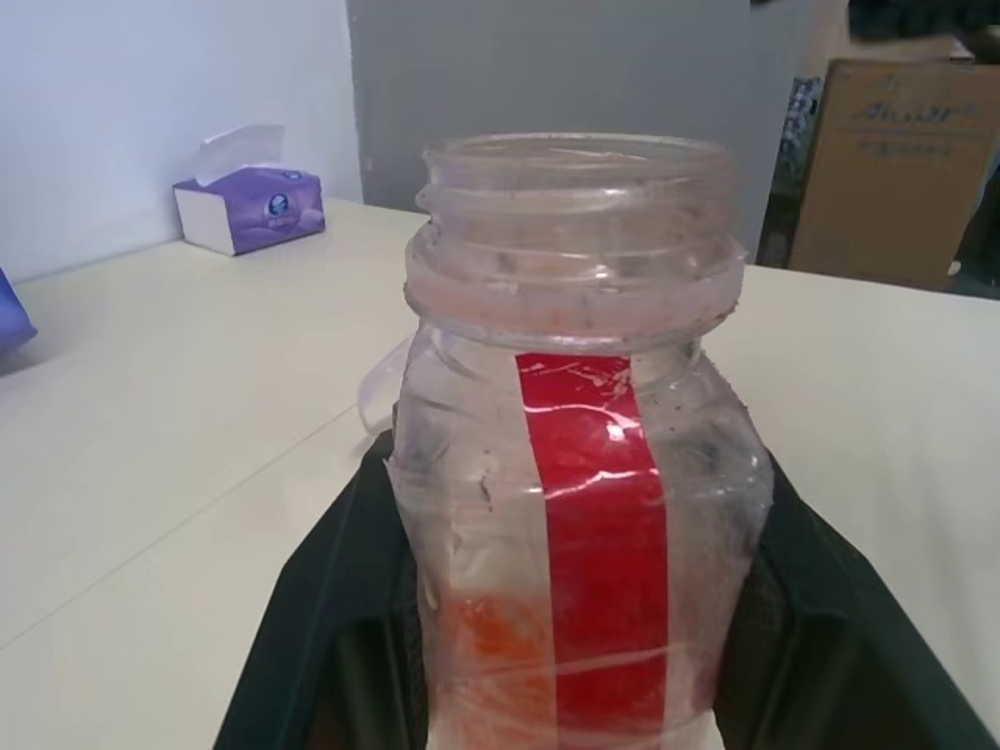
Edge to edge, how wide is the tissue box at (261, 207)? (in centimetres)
I'd put it at 7.8cm.
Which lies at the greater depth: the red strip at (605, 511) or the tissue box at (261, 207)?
The tissue box, by depth.
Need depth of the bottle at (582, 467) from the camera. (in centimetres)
Maybe 6.0cm.
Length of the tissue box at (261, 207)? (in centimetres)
About 14.2cm.
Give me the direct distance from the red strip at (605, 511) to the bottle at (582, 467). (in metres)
I'd say 0.005m.
